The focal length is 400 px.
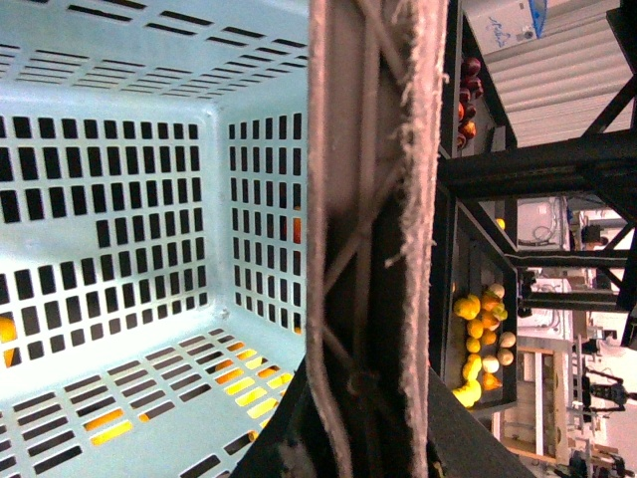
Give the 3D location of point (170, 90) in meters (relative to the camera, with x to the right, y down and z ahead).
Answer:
(-0.111, -0.116, 0.298)

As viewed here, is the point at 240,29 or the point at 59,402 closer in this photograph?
the point at 240,29

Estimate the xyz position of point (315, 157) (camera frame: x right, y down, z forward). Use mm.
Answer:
(-1, -15, 71)

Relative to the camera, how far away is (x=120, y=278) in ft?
1.06

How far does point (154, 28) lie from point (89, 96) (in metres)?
0.14

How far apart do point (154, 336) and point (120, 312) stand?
0.04 metres

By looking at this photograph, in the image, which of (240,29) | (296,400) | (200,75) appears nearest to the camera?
(296,400)

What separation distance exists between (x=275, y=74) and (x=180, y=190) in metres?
0.14

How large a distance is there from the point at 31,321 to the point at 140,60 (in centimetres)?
20.1

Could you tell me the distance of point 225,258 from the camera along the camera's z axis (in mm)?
384

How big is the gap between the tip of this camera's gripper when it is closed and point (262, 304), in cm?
26.4

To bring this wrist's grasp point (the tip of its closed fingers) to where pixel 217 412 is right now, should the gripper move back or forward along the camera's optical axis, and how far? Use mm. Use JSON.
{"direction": "forward", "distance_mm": 175}

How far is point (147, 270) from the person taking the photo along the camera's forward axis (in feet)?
1.11

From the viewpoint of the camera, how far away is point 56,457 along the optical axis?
23.7 cm

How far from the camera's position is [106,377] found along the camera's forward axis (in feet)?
1.00

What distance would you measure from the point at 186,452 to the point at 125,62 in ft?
0.77

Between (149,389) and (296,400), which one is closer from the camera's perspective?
(296,400)

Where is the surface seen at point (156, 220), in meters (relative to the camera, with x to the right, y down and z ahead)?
(-0.138, -0.020, 0.338)

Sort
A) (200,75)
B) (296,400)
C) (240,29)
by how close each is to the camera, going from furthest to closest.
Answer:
(200,75), (240,29), (296,400)

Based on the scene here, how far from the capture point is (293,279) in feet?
1.06

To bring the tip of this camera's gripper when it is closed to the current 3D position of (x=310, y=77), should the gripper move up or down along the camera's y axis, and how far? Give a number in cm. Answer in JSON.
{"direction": "up", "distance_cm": 5.1}

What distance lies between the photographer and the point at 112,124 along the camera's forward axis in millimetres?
297

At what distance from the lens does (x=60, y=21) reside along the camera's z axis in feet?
0.54

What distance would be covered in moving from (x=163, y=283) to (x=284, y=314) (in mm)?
112

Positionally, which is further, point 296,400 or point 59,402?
point 59,402

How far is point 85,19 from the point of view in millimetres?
165

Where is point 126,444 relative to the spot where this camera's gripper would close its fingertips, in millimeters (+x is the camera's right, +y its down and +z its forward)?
(-129, 105, 146)
